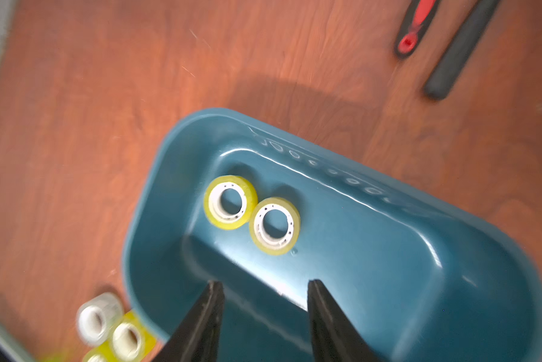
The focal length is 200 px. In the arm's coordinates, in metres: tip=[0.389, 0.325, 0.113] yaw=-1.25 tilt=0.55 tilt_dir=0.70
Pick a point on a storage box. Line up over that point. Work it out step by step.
Storage box: at (149, 194)
Going straight down, the gripper lands at: (290, 247)
Offset right in the picture ≈ -0.106 m
Offset up in the picture ≈ 0.042 m
Picture right, in the arm's axes = (cos(yaw), sin(yaw)) = (cos(-1.25), sin(-1.25)) = (0.315, -0.949)
Picture up, in the arm's axes = (-sin(yaw), cos(yaw)) = (0.949, 0.315)
Move = offset right × picture right + offset up × picture up = -0.106 × (0.315, -0.949) + 0.042 × (0.949, 0.315) = (0.006, 0.114) m
New position = tip + move = (0.389, 0.325) + (0.006, 0.114) = (0.395, 0.439) m
Length of the move = √(0.006² + 0.114²) = 0.114 m
Lined up to begin with (within 0.02 m)? 0.114 ≥ 0.02, so no
